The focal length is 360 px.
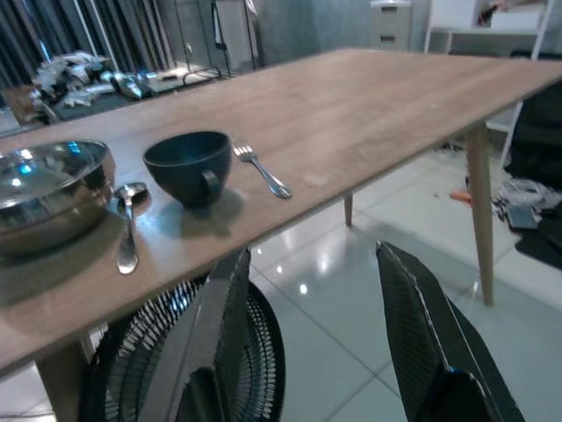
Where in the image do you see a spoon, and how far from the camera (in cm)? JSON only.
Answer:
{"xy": [128, 239], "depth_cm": 36.0}

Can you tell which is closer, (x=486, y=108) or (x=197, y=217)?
(x=197, y=217)

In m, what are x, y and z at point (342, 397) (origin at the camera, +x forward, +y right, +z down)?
(0.884, 0.146, 0.469)

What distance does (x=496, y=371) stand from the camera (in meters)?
0.065

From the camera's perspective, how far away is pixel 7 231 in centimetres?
31.7

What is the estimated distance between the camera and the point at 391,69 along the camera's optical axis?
881mm

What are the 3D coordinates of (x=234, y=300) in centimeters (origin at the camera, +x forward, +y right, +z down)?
(8.4, -1.2, 2.1)

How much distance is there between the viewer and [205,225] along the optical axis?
1.228 feet

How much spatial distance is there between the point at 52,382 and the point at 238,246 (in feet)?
0.911

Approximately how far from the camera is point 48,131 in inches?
30.88

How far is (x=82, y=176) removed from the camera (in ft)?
1.118

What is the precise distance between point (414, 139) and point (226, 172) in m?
0.276

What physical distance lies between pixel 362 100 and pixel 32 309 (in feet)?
1.994

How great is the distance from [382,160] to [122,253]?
322 mm

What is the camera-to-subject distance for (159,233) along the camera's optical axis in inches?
14.45

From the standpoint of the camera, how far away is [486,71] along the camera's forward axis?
2.513 ft

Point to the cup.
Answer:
[188, 164]

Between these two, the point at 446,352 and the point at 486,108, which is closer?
the point at 446,352

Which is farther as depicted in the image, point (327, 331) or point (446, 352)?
point (327, 331)
